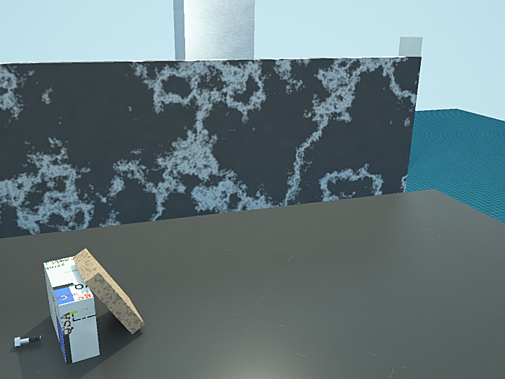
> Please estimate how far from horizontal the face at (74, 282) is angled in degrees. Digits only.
0
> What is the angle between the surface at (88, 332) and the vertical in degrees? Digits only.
0
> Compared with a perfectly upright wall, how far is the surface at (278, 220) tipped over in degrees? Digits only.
90
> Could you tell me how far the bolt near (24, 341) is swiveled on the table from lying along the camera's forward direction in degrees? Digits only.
69
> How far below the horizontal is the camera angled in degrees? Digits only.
19
